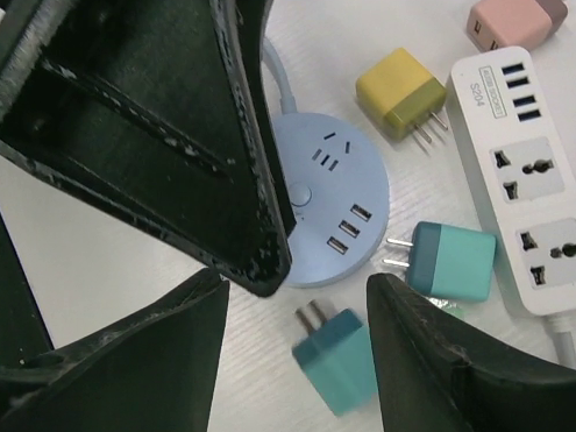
Taking depth into account, what's the distance between the round blue socket hub near x=333, y=165 and the two-tone teal plug near x=452, y=259? roughly 8.8 centimeters
Estimate the distance between the camera and the white power strip near x=527, y=196. roughly 25.6 centimeters
how long the white power strip near x=527, y=196 in real life roughly 15.5 centimeters
What distance separates the round blue socket hub from the camera? roughly 27.6 centimeters
